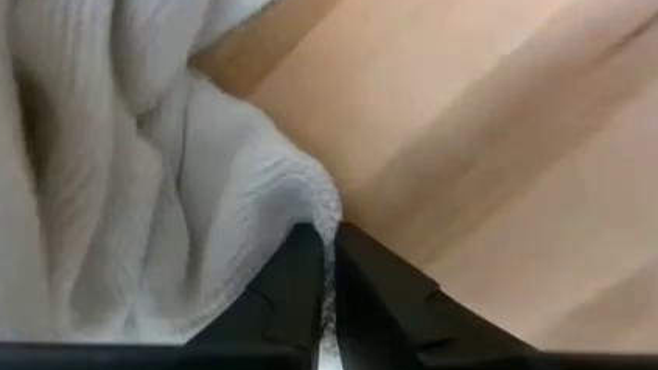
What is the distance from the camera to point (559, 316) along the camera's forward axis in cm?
10.2

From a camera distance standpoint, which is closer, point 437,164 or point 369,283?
point 369,283

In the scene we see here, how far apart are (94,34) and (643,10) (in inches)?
3.77

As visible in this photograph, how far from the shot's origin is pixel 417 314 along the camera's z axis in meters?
0.069

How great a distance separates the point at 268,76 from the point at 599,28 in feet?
0.206

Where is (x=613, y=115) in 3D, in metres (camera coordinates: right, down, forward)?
(0.049, -0.012, 0.094)

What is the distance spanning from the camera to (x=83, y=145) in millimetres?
90

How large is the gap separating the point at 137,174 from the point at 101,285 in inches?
0.94

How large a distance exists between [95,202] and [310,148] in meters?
0.046

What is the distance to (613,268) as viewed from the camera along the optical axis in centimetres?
9.8

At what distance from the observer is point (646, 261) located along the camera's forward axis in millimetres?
96

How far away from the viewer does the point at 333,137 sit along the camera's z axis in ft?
0.356

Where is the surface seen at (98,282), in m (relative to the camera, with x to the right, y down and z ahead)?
(-0.047, 0.020, 0.099)

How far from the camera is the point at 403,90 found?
103 millimetres

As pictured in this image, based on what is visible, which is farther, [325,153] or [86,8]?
[325,153]

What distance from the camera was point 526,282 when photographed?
103mm

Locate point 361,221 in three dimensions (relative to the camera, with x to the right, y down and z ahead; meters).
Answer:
(0.006, 0.008, 0.110)

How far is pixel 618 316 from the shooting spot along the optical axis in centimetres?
9.9

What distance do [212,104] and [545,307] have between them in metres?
0.078

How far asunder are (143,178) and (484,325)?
6.9cm

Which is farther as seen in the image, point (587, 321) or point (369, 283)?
point (587, 321)
